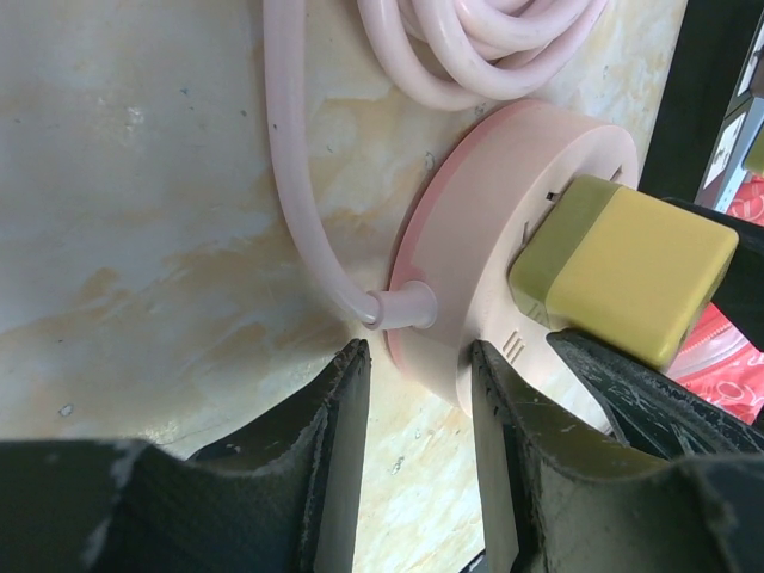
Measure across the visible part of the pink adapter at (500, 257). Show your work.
Real span ≈ 9.2 cm
Edge pixels: (445, 399), (559, 109)
Apparent span = √((559 − 445)² + (399 − 109)²) = 312 px
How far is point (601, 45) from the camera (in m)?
0.187
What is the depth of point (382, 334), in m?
0.163
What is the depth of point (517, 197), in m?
0.133
